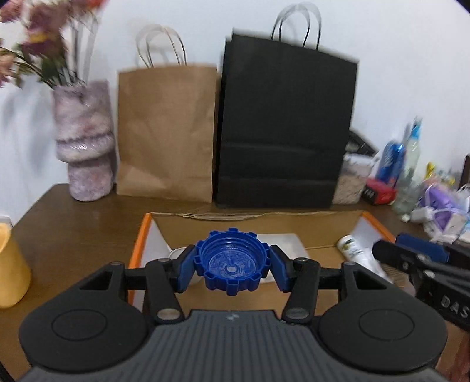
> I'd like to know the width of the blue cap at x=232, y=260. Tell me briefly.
The breadth of the blue cap at x=232, y=260 is about 0.048 m.
